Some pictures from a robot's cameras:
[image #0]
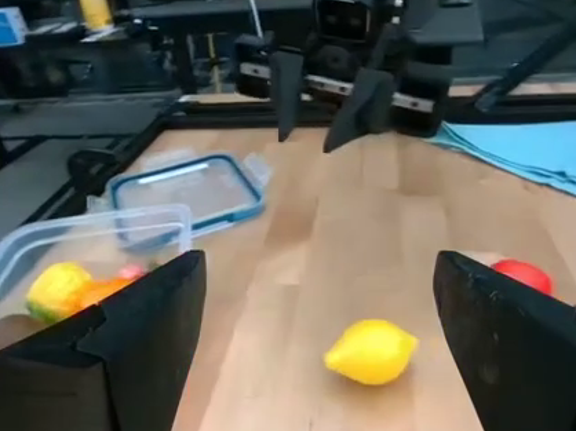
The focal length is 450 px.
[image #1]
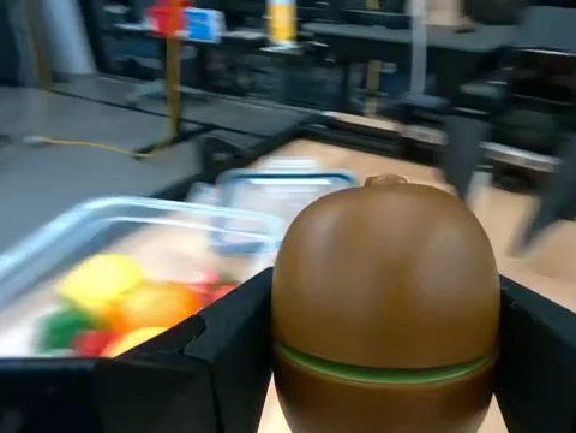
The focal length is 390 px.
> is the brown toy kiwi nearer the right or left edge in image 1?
right
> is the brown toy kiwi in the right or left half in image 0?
left
